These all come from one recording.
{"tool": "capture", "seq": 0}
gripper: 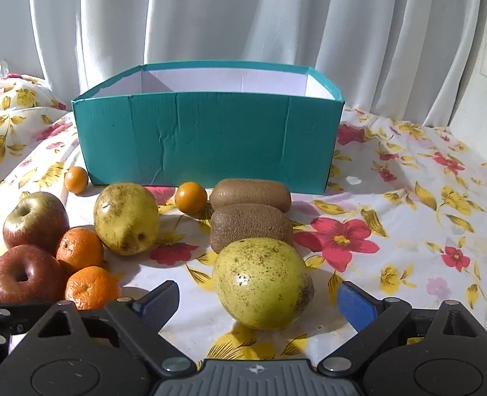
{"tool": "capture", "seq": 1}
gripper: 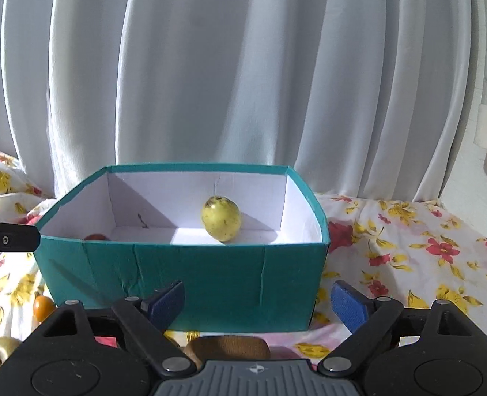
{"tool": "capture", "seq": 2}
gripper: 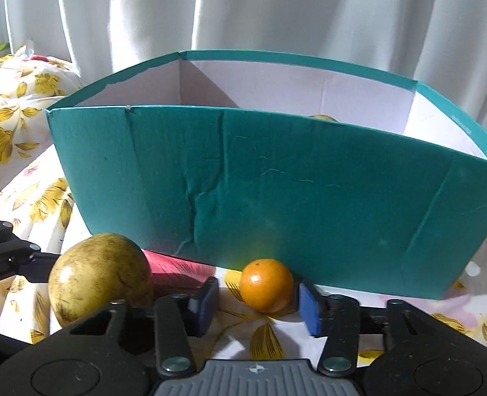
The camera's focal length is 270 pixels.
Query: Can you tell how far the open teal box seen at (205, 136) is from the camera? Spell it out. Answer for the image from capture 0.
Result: two hundred fifty-four millimetres
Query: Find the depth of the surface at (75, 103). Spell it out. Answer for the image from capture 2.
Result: one hundred sixty-one millimetres
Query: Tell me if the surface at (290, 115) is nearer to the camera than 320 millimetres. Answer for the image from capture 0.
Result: yes
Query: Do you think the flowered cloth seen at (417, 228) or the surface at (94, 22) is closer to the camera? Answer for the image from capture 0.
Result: the flowered cloth seen at (417, 228)
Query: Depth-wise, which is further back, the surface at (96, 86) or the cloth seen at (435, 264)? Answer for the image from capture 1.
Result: the surface at (96, 86)
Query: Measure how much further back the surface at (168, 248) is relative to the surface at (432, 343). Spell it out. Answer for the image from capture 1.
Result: one hundred forty-four millimetres
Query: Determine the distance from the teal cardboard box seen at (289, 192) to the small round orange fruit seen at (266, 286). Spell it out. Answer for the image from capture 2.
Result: fifty-one millimetres
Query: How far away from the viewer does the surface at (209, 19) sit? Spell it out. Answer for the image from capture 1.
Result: three hundred ninety-one millimetres
